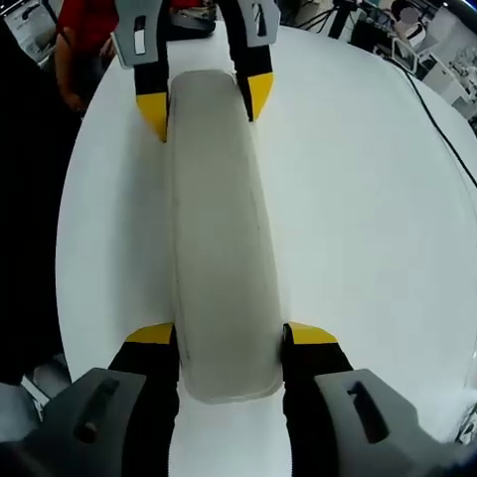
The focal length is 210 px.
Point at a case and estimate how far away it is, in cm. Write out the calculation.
Location: (225, 218)
Edges: (171, 243), (268, 228)
Apparent size = √((268 - 171)² + (243 - 228)²) = 98 px
True size ≈ 5.1 cm
Distance = focal length × true size / apparent size = 210 × 5.1 / 98 = 10.9 cm
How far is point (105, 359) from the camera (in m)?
0.114
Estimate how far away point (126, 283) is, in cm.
12.8
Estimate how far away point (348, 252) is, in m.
0.140
